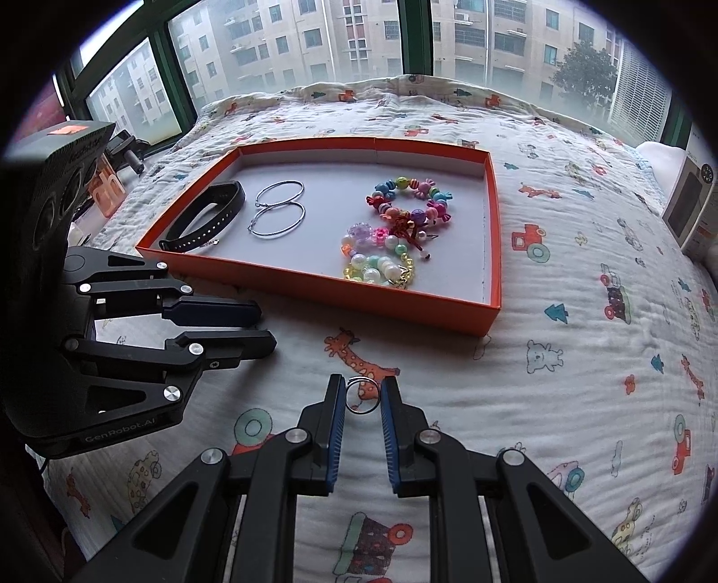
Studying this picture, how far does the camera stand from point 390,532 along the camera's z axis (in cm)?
9.6

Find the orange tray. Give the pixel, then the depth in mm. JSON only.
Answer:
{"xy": [314, 280], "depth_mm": 146}

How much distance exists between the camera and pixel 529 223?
0.652 feet

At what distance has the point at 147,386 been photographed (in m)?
0.080

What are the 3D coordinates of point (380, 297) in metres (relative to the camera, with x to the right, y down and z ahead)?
(0.010, -0.007, 0.141)

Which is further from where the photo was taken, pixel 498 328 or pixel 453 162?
pixel 453 162

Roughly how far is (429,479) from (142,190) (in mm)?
593

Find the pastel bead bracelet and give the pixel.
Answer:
(379,263)

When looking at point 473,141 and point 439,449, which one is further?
point 473,141

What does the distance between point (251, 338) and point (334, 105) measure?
1.626 feet

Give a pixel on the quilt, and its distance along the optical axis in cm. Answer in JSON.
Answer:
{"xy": [561, 368], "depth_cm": 12.9}

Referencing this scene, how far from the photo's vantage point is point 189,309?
13.3cm

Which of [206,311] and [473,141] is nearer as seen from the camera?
[206,311]

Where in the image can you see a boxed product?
[689, 206]

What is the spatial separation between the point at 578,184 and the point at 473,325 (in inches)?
11.03

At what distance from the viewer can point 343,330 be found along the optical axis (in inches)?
6.30

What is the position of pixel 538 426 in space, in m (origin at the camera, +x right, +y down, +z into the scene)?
(0.094, 0.061, 0.113)

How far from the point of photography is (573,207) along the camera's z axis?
0.686 ft

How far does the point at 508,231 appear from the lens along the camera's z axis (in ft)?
0.639

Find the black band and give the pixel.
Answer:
(207, 224)

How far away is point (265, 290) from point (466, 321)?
0.414 feet

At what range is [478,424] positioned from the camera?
12.1 cm

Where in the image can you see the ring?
[362, 396]
